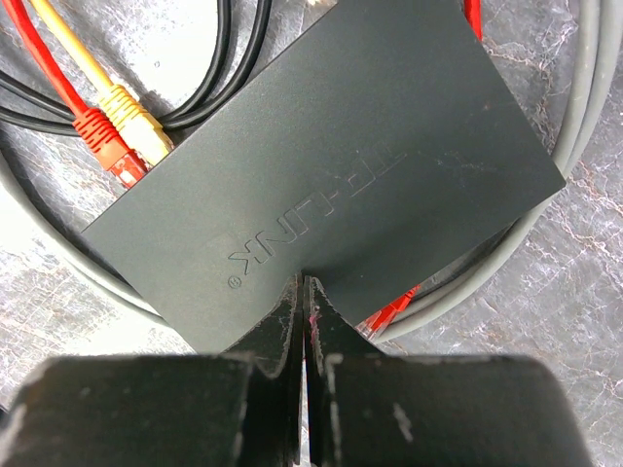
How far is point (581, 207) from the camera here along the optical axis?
171 millimetres

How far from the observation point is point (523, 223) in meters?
0.169

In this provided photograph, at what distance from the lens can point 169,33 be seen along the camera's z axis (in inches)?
6.07

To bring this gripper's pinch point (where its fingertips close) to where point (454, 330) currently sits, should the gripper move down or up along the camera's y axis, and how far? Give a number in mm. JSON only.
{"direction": "down", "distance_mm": 28}

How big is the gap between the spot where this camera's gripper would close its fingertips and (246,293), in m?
0.024

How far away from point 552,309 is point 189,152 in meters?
0.184

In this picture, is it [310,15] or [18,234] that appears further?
[18,234]

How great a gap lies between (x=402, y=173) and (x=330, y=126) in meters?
0.031

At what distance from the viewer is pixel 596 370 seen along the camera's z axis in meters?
0.198

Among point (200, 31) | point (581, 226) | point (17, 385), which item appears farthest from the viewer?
point (17, 385)

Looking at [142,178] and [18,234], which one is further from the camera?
[18,234]

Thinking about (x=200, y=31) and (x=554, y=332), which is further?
(x=554, y=332)

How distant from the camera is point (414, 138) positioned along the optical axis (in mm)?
133

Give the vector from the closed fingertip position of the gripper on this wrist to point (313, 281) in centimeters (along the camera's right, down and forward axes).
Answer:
(0.4, -0.3, -0.7)

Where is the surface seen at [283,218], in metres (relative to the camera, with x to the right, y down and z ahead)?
(-0.010, -0.006, 0.144)

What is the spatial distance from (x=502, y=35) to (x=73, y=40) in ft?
0.535

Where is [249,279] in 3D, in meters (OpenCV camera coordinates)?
(-0.024, 0.018, 0.153)

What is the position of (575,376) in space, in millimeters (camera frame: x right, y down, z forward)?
(141, 75, 199)

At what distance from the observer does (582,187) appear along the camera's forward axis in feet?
0.552

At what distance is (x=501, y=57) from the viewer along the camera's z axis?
6.03 inches

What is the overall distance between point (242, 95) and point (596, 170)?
155 millimetres

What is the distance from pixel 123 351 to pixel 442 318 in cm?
16.9

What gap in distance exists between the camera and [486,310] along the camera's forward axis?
18.9 cm

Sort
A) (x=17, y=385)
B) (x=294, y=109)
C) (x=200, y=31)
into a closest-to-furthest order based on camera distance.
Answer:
(x=294, y=109) < (x=200, y=31) < (x=17, y=385)

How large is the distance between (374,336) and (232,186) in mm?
101

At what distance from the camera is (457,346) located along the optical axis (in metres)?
0.196

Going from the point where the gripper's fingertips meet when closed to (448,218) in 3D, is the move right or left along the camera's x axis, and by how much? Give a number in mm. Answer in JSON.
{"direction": "right", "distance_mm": 54}
